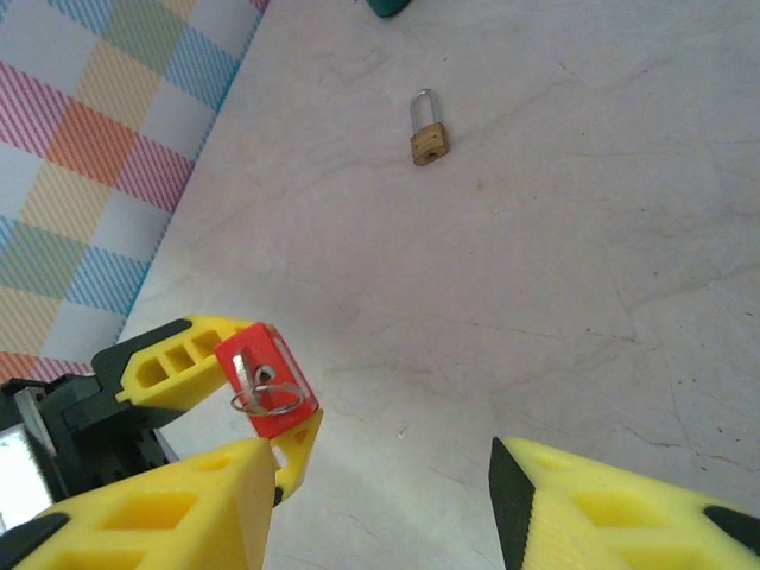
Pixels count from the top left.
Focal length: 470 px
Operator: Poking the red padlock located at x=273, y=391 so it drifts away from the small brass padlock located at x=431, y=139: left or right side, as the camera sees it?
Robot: right
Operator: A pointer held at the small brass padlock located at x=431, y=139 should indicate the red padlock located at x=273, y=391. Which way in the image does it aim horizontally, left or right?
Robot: left
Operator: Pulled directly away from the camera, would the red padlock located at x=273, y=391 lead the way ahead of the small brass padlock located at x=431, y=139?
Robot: no
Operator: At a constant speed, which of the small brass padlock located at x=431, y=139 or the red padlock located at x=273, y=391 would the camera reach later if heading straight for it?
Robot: the small brass padlock
